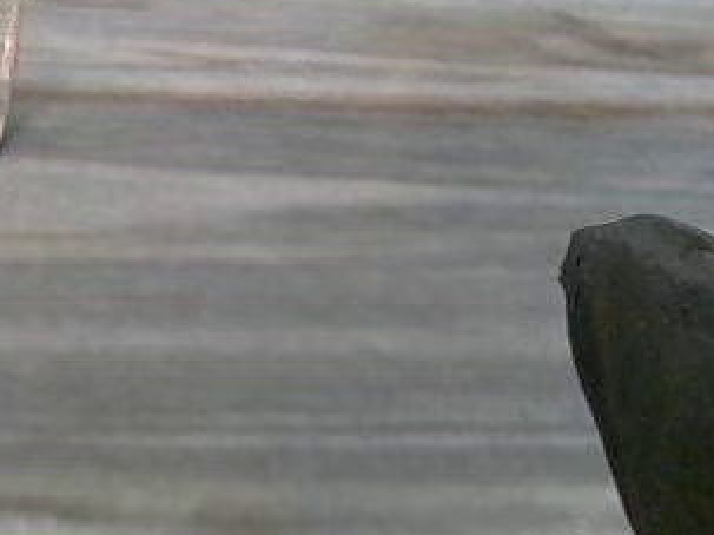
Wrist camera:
### If I drew a straight line from pixel (585, 267) to pixel (60, 229), how long would it be (metres)? A rough figure will do. Number only.
0.13

### If I drew a straight line from pixel (434, 107) to pixel (258, 241), how long would it be (metres)? A rough figure will do. Number only.
0.08

### If I drew a straight line from pixel (168, 255) to pixel (55, 15), how long would it be (metres)? A rough figure will do. Number only.
0.15

### depth of pixel (60, 229)
(in metres) A rough figure will do. Number only.
0.20

### Estimate the distance between the camera and pixel (258, 241). (in metres) A rough figure will do. Number only.
0.21

